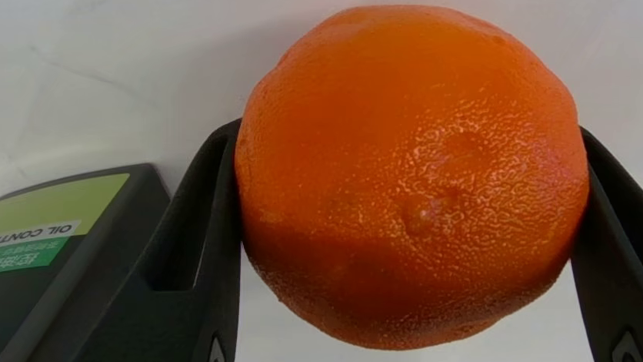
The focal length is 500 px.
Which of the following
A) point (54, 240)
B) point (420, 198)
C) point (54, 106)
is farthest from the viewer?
point (54, 106)

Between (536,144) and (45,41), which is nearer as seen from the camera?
(536,144)

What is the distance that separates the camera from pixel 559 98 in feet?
0.29

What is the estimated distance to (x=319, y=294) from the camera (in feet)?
0.29

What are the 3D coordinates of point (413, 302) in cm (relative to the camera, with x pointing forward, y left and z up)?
(8.4, -1.6, -2.0)

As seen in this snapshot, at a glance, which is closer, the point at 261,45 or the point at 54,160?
the point at 261,45

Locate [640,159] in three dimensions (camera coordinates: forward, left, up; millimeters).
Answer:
(165, -113, 7)

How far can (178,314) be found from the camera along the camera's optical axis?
7.6 cm

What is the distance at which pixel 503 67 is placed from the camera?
0.08 m

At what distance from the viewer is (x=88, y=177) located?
0.17 m

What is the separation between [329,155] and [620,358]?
0.06m

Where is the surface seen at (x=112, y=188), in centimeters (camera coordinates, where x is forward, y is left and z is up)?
(16.3, 6.5, -0.2)

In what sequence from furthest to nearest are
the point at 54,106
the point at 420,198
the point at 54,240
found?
1. the point at 54,106
2. the point at 54,240
3. the point at 420,198

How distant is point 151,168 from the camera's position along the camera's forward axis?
0.17 meters

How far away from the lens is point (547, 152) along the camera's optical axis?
3.22 inches

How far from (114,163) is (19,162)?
32 millimetres

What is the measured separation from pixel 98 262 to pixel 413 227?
9.5 centimetres

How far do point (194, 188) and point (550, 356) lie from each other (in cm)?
19.1

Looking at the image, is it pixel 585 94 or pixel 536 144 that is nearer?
pixel 536 144

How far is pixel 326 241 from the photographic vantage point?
0.272 feet

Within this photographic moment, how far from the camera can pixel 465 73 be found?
81 millimetres

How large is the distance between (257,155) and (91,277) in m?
0.07

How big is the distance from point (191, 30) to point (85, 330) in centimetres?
8.5
